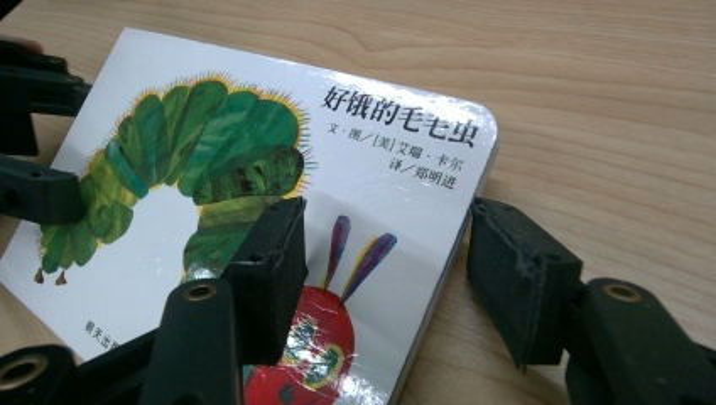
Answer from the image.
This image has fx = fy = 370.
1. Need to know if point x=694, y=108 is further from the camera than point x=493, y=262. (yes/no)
yes
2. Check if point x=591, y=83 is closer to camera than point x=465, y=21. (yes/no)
yes
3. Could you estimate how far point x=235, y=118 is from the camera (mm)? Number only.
121
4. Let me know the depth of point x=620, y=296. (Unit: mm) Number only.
63
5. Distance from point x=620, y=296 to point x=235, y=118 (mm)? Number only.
112
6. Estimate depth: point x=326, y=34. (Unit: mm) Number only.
198
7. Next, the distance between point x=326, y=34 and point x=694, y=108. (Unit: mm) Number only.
161
